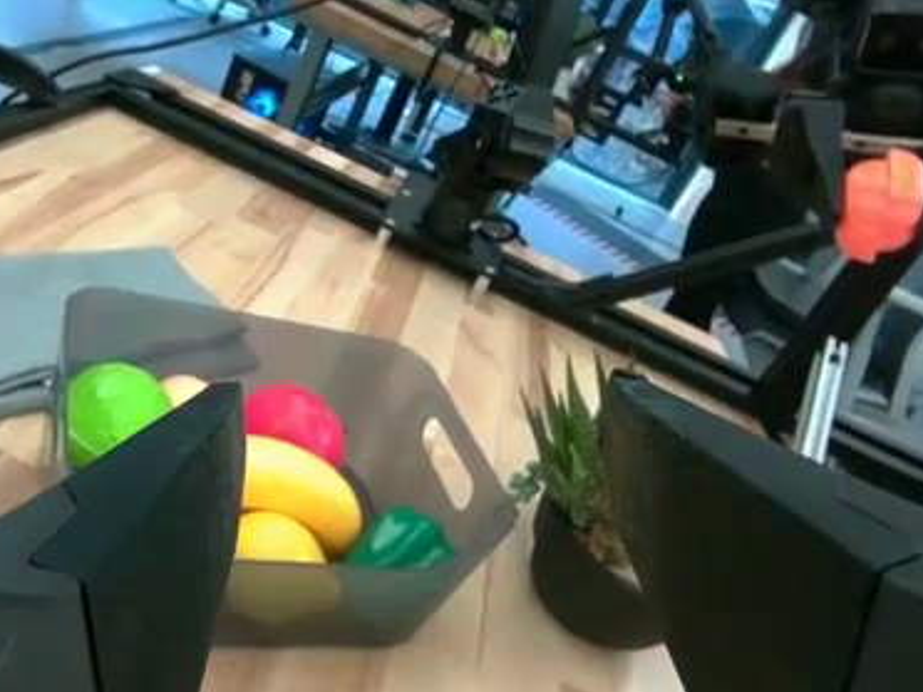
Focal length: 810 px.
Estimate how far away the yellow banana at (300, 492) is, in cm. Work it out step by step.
Actual size ~ 2.9 cm
Opposite edges: (288, 515), (319, 458)
Size in pixels = sqrt((319 - 288)**2 + (515 - 458)**2) = 65 px
Distance from the camera = focal length * actual size / size in pixels = 810 * 2.9 / 65 = 36.1 cm
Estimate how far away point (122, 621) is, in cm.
6.5
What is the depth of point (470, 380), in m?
0.620
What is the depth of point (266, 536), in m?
0.336
